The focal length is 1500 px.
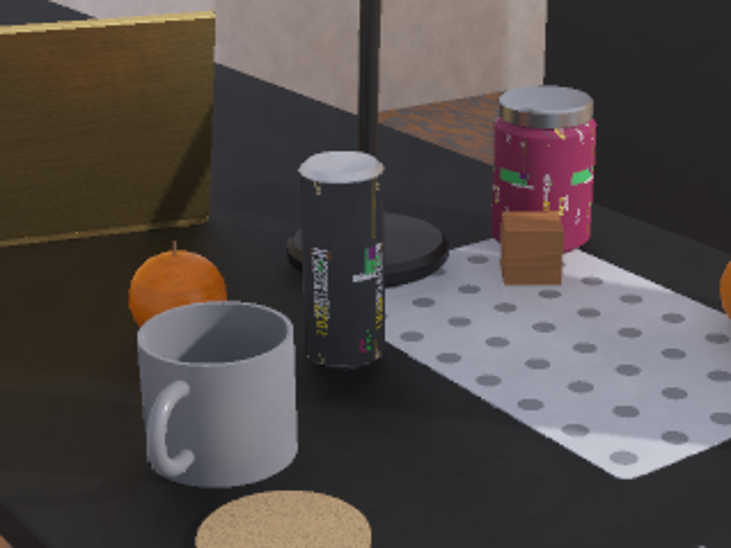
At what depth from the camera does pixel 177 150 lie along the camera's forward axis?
3.820ft

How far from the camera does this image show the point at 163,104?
1.130m

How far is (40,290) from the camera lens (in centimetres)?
110.4

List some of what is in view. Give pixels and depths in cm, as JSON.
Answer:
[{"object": "coaster", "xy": [283, 539], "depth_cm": 77.9}, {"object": "block", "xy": [530, 248], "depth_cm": 108.8}, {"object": "jar", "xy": [546, 159], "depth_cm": 111.7}]

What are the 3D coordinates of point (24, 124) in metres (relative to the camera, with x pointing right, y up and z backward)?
(-0.250, 0.109, -1.108)

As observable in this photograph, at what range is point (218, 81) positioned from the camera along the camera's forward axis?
5.355 feet

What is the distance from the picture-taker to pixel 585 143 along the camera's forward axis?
112.4 centimetres

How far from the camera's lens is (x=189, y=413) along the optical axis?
82.2 centimetres

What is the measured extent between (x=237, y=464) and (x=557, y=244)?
0.354m

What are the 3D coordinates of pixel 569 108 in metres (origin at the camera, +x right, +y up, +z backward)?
(0.150, 0.121, -1.111)

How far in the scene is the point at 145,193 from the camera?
3.890ft

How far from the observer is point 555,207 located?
113.2cm
